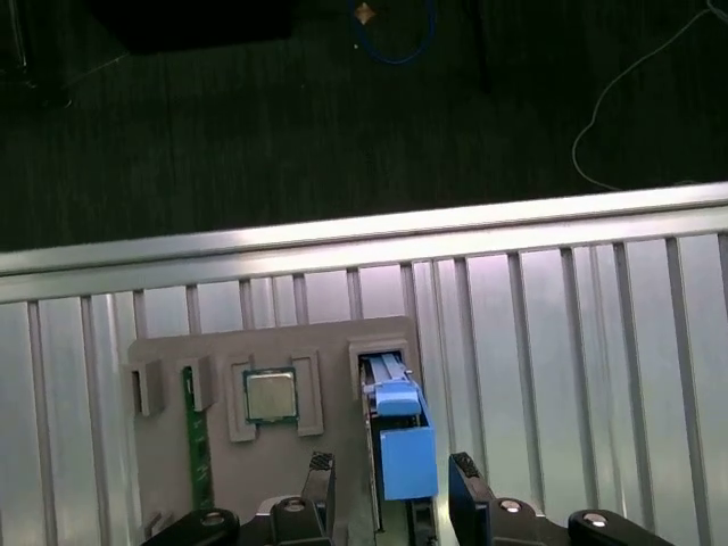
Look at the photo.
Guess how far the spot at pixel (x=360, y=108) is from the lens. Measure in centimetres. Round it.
Depth: 114 centimetres.
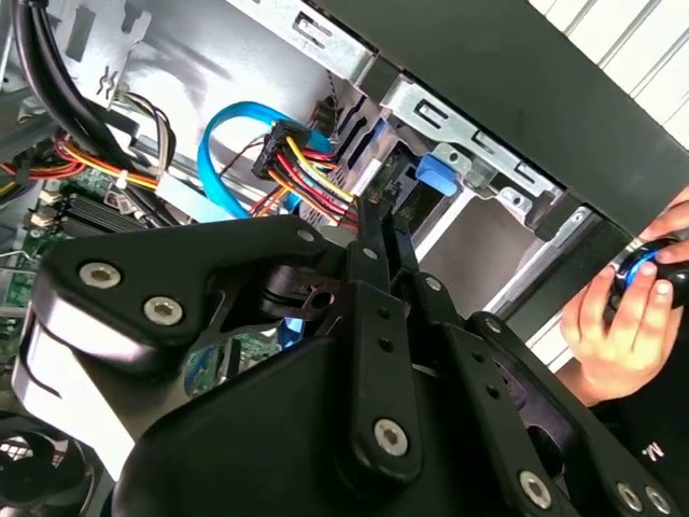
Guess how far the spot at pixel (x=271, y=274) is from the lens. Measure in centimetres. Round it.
Depth: 10 centimetres.
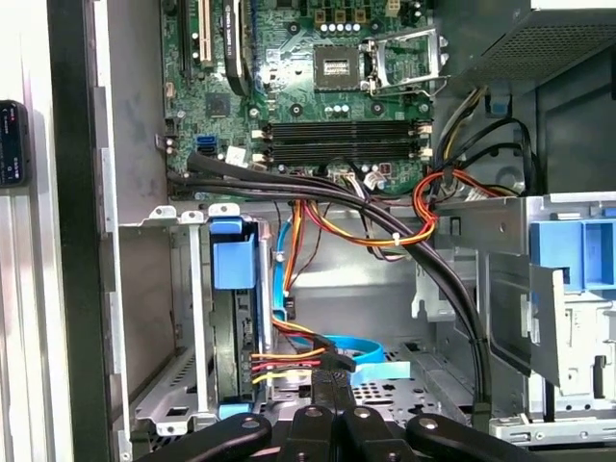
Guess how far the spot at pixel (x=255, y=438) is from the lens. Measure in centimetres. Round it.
Depth: 10 centimetres.
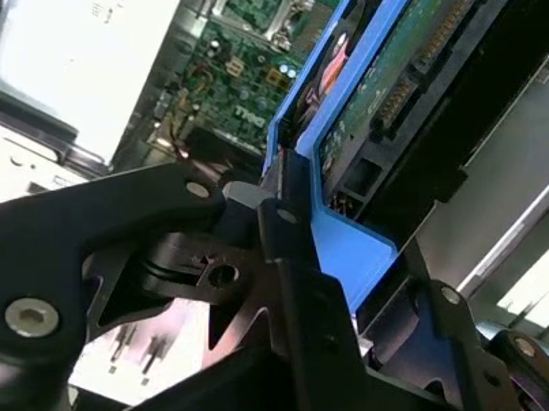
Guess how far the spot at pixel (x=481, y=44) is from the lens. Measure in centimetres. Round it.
Depth: 12 centimetres.
